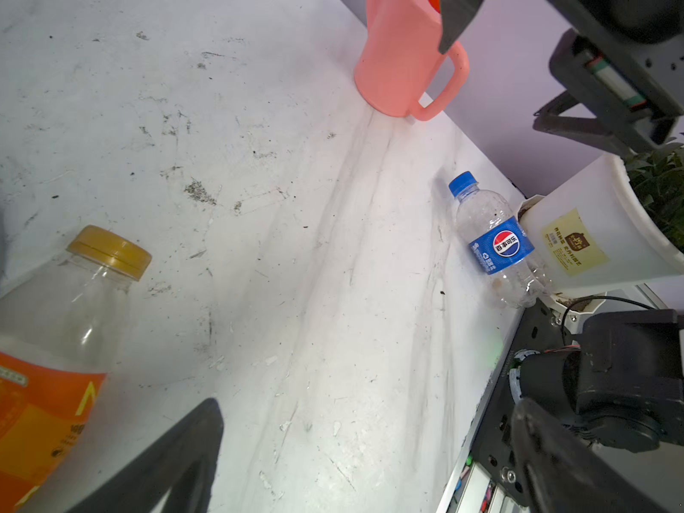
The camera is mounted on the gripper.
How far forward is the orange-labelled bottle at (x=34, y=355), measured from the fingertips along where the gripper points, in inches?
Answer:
Roughly 2.1 inches ahead of the tips.
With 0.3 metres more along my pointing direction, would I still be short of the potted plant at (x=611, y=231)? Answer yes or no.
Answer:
no
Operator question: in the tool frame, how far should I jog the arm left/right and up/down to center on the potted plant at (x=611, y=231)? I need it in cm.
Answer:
The gripper should go 24.6 centimetres right and 2.5 centimetres down.
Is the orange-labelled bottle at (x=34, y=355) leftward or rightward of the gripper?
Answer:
For the orange-labelled bottle at (x=34, y=355), it's left.
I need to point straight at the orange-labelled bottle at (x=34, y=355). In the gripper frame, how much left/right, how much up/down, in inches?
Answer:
Move 6.9 inches left and 1.0 inches down.
